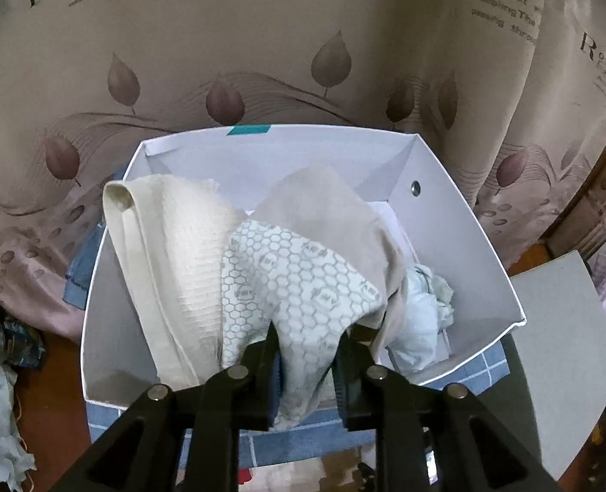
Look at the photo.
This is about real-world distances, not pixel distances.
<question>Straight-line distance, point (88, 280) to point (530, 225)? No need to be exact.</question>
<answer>approx. 101 cm</answer>
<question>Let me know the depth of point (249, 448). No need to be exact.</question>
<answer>approx. 17 cm</answer>
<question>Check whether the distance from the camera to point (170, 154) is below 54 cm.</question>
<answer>yes</answer>
